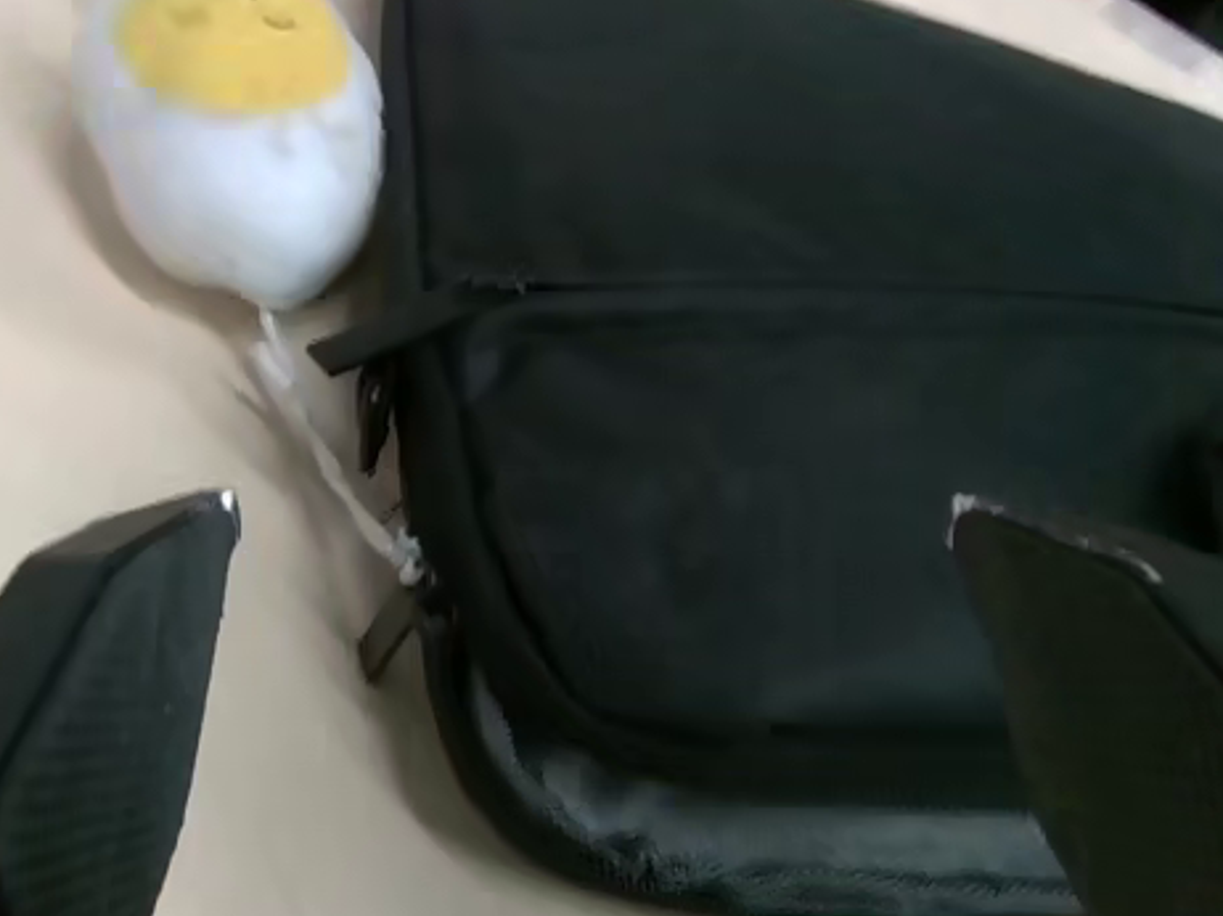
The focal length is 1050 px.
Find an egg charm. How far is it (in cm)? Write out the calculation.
Location: (226, 88)
Edge pixels: (104, 167), (366, 58)
Size in pixels = √((366 − 104)² + (167 − 58)²) = 284 px
Physical size ≈ 6.2 cm
Depth = focal length × physical size / size in pixels = 1050 × 6.2 / 284 = 22.9 cm
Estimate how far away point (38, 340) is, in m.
0.211
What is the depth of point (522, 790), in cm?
15.8
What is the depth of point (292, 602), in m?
0.187
